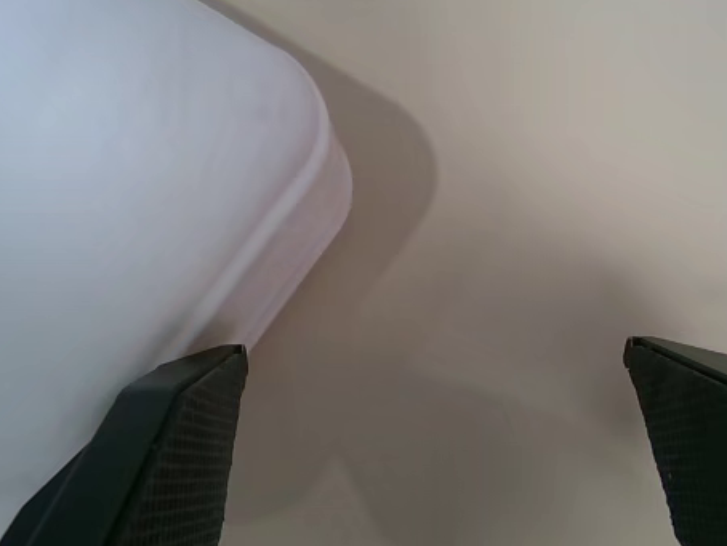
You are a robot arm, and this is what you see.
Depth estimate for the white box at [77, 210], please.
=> Close to 9.3 centimetres.
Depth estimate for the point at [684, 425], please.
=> Close to 8.1 centimetres.
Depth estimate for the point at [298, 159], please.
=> Close to 9.3 centimetres.
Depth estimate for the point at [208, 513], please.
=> Close to 7.9 centimetres.
